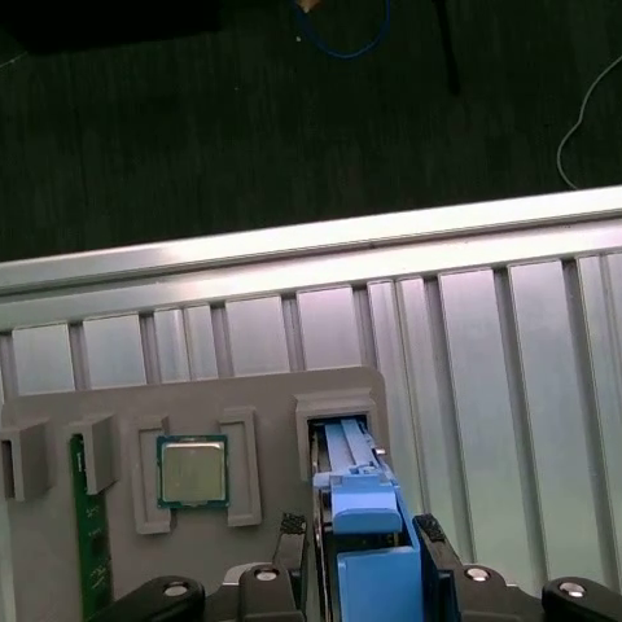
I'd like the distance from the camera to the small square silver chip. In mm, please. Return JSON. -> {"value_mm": 258}
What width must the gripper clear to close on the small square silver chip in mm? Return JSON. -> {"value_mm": 36}
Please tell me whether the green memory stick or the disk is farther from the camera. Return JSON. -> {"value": "green memory stick"}
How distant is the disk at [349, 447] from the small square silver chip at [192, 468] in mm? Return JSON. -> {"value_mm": 102}
